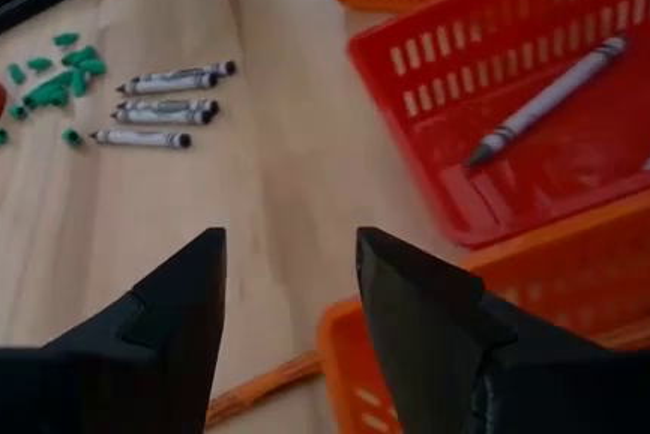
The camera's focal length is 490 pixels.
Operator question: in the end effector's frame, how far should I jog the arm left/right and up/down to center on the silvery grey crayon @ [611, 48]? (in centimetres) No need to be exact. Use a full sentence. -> The in-plane displacement from the gripper axis to the silvery grey crayon @ [611, 48] amounts to 14 centimetres to the right and 3 centimetres up.
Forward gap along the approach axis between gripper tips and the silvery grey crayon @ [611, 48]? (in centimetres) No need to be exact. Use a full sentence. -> Measured along the approach axis, the fingertips are short of the silvery grey crayon @ [611, 48] by 12 centimetres.
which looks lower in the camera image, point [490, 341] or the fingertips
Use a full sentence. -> Point [490, 341] is lower in the camera image.
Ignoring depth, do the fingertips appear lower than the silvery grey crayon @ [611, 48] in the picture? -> Yes.
